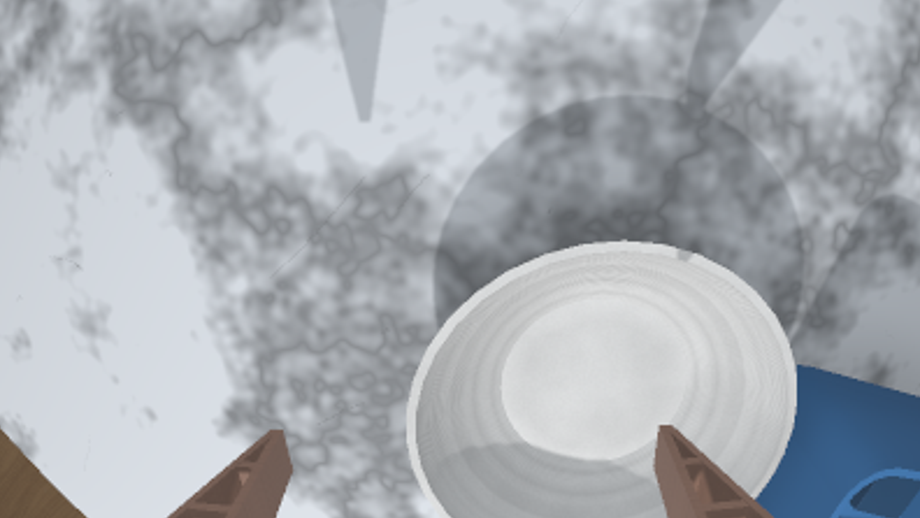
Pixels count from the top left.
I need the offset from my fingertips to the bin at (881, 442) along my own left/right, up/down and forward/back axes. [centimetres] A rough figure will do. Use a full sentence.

The fingertips will meet the bin after a gripper-frame move of 13 cm to the right, 2 cm down and 2 cm forward.

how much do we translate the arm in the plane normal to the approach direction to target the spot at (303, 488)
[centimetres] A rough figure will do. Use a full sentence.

Getting the TCP in line with the spot at (303, 488) takes 8 cm to the left and 8 cm down.

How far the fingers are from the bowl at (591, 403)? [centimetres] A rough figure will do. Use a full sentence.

The bowl lies roughly 9 cm from the fingertips.

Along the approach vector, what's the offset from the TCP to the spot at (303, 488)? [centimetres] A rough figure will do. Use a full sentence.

The gripper's remaining advance to be level with the spot at (303, 488) is 7 cm.

